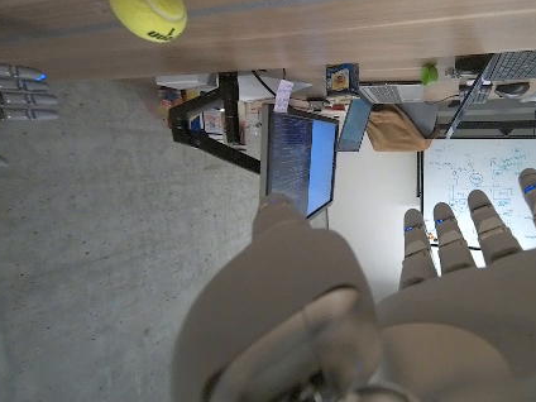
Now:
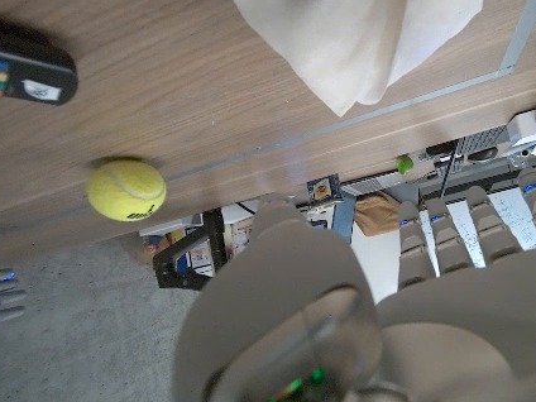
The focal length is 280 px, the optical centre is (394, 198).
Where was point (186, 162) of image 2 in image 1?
out of view
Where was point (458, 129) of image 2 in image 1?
[494, 40]
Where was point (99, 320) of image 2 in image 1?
[118, 158]
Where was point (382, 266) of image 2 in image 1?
[384, 183]
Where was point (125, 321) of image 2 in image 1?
[142, 166]
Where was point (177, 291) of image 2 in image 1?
[190, 151]
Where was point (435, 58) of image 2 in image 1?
out of view
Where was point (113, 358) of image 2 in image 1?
[130, 195]
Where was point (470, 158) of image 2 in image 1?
[499, 89]
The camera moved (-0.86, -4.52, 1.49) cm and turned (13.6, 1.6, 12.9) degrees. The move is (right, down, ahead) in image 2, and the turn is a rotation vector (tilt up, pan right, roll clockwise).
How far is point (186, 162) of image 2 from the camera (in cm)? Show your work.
Same point in image 1: out of view, so can't triangulate
Depth: about 37.8 cm
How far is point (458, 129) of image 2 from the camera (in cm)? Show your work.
Same point in image 1: (494, 40)
Lens distortion: small, but non-square pixels can throw off triangulation
Depth: about 54.0 cm
